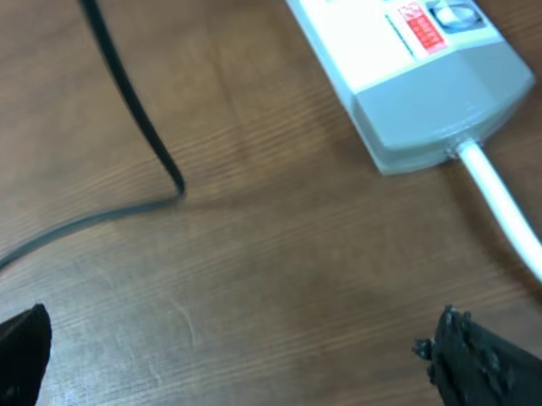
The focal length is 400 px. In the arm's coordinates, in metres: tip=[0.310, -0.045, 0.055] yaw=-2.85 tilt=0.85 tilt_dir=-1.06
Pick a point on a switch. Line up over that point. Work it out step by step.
Switch: pixel (456, 14)
Where the gripper would land: (284, 339)
Error right in the picture ~ 0.079 m
Error up in the picture ~ 0.125 m
Picture right, in the arm's axes = (cos(yaw), sin(yaw)) = (cos(-2.85), sin(-2.85)) = (-0.958, -0.287)
Picture up, in the arm's axes = (-sin(yaw), cos(yaw)) = (0.287, -0.958)
Move = error right * picture right + error up * picture up = 0.079 * (-0.958, -0.287) + 0.125 * (0.287, -0.958) = (-0.040, -0.142) m
Goal = tip + move = (0.310, -0.045) + (-0.040, -0.142) = (0.270, -0.187) m
Distance to move = sqrt((-0.040)**2 + (-0.142)**2) = 0.148 m
Lined up before moving (within 0.02 m)? 0.148 >= 0.02, so no
